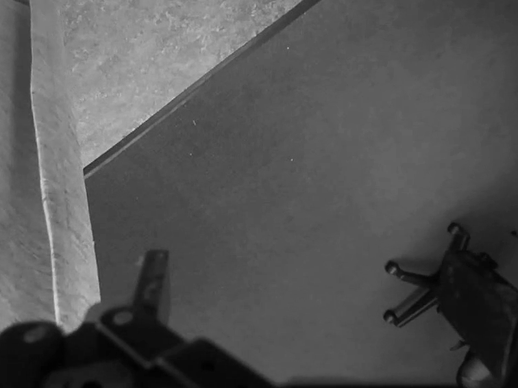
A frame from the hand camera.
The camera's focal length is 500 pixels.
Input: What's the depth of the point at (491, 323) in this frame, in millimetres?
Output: 137
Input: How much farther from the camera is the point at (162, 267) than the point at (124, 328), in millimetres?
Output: 33
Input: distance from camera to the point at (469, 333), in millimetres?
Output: 149
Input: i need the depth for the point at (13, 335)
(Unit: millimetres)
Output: 100
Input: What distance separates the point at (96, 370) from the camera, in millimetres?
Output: 109
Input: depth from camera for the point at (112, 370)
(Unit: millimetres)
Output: 110
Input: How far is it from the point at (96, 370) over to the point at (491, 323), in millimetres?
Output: 101
